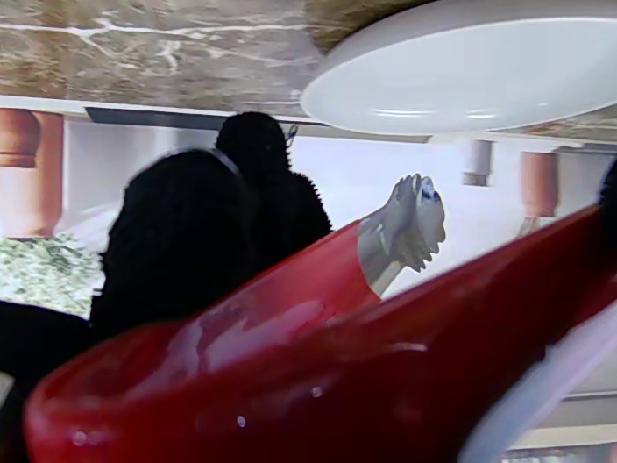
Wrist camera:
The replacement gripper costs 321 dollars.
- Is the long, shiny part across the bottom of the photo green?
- No, it's red.
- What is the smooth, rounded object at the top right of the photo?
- A white plate or shallow dish.
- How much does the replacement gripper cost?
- The replacement gripper costs 321 dollars.
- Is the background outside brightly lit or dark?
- Brightly lit, almost washed out.
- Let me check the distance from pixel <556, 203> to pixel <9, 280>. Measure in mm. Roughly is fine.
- 846 mm
